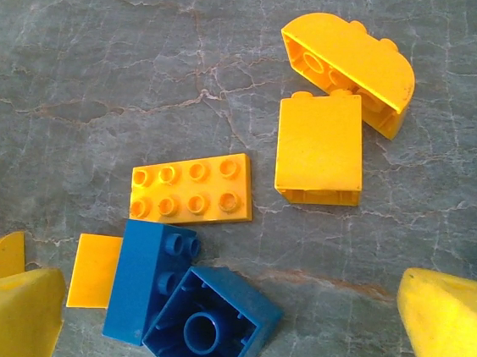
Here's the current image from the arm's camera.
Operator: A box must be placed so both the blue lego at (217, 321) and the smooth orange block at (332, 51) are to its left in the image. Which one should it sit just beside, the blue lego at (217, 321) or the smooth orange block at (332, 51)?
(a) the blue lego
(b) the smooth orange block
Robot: b
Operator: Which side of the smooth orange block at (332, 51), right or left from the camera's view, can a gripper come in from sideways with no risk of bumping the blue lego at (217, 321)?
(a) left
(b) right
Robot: b
